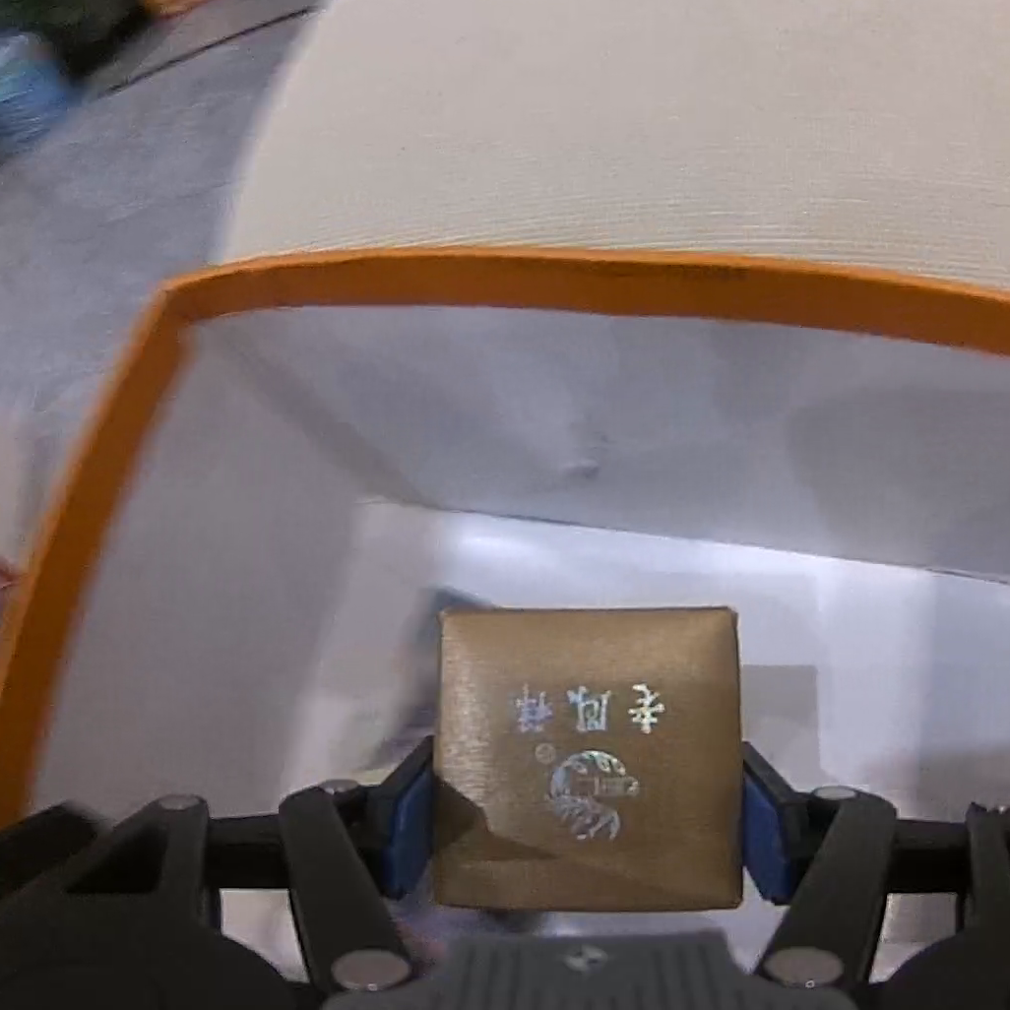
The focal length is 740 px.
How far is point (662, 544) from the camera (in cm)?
21.3
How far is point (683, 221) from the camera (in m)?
0.194
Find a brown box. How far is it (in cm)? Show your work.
Pixel: (588, 733)
Endpoints: (437, 760), (741, 759)
Span in the image = √((741 − 437)² + (760 − 759)²) = 304 px
Real span ≈ 5.0 cm
Distance from the camera = focal length × real span ÷ span in the image = 740 × 5.0 ÷ 304 = 12.2 cm
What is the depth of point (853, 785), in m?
0.181
